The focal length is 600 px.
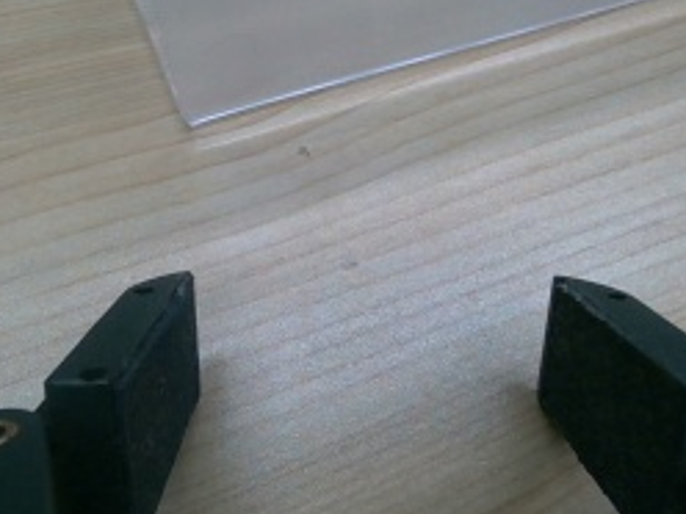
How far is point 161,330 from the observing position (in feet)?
0.28

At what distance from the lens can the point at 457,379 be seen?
149mm

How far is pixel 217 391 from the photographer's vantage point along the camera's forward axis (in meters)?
0.14

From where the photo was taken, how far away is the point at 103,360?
7.5 centimetres
